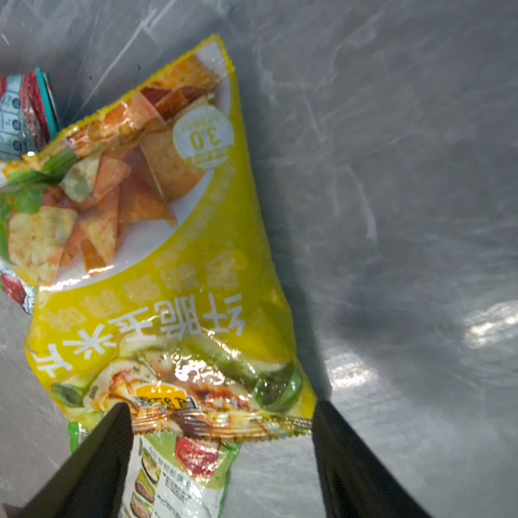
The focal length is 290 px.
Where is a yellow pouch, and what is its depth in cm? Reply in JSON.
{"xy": [120, 218], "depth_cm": 9.2}
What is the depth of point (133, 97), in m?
0.100
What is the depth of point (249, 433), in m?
0.123
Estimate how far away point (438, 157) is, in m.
0.092
